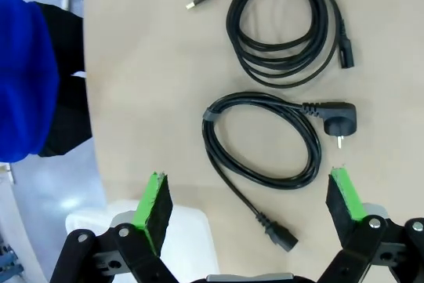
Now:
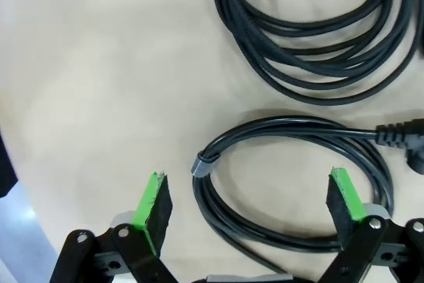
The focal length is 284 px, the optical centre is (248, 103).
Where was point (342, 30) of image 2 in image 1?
[291, 49]
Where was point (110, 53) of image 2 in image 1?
[171, 51]
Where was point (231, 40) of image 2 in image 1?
[234, 51]
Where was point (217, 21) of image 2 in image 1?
[228, 41]
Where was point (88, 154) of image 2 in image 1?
[147, 108]
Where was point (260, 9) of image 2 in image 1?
[248, 36]
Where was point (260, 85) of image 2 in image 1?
[246, 76]
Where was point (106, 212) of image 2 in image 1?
[149, 147]
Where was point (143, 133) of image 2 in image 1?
[182, 97]
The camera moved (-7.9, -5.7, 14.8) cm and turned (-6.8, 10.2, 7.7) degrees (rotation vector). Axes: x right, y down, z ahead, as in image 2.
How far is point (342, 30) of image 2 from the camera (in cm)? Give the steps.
Same point in image 1: (291, 49)
Lens distortion: too large to triangulate
Depth ≈ 17.1 cm
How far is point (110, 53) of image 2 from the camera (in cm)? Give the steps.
Same point in image 1: (171, 51)
Lens distortion: too large to triangulate
Depth ≈ 19.0 cm
